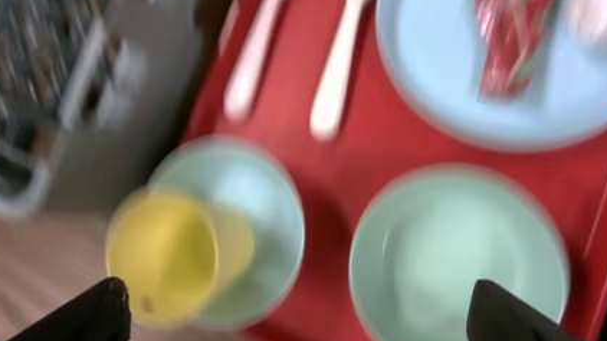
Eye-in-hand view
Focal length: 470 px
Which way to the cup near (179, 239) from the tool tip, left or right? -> Left, as far as I can tell.
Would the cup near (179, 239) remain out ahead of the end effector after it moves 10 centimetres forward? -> yes
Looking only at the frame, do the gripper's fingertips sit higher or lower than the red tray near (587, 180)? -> The gripper's fingertips are lower in the frame.
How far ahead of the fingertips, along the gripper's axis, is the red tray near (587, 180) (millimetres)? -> Estimated 186 millimetres.
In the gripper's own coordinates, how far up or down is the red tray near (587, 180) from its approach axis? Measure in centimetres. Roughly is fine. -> Move the gripper 8 centimetres down.
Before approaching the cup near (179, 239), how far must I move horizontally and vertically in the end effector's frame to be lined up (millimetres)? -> It's 74 millimetres to the left and 111 millimetres down in the gripper's frame.
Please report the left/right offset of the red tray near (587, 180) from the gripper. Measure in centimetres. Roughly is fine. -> Best guess: 18 centimetres to the right.
